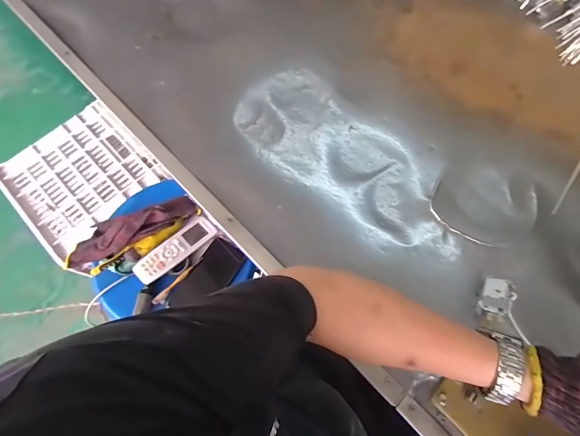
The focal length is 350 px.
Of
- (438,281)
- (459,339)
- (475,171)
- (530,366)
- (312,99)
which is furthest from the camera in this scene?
(312,99)

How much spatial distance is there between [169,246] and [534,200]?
663mm

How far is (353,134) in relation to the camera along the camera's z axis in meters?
0.610

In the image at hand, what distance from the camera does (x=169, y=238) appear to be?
72.1 centimetres

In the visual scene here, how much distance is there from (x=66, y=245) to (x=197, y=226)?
13.12 inches

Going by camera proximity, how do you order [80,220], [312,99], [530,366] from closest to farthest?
[530,366], [312,99], [80,220]

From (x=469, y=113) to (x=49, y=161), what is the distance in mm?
990

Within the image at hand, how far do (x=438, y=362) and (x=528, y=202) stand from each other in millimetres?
387

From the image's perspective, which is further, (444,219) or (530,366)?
(444,219)

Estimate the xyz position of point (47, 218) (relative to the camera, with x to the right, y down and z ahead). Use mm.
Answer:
(-569, -5, 878)

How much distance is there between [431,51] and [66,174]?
90.3 cm

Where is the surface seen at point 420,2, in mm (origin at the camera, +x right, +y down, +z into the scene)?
(270, -445, 671)

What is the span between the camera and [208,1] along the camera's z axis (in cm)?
75.1

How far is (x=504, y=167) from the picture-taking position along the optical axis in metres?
0.574

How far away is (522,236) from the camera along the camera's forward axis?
547mm

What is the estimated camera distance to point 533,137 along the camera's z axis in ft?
1.906

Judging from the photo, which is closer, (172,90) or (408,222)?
(408,222)

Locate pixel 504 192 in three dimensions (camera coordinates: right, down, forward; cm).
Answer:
(35.9, -4.4, 56.0)

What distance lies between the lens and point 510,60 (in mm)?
636

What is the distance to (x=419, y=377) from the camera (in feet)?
1.575

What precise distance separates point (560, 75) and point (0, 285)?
6.307 ft

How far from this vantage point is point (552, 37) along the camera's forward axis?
651mm

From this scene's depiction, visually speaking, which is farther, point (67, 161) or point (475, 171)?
point (67, 161)
